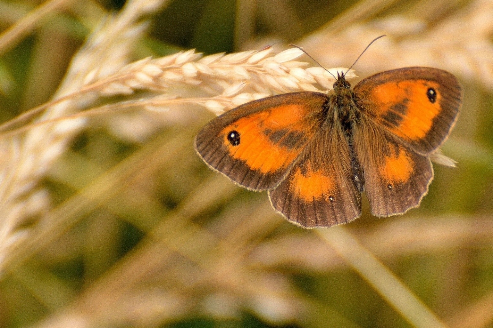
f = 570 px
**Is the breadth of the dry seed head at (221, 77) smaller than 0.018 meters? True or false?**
true

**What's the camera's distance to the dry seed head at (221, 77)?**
0.070 meters

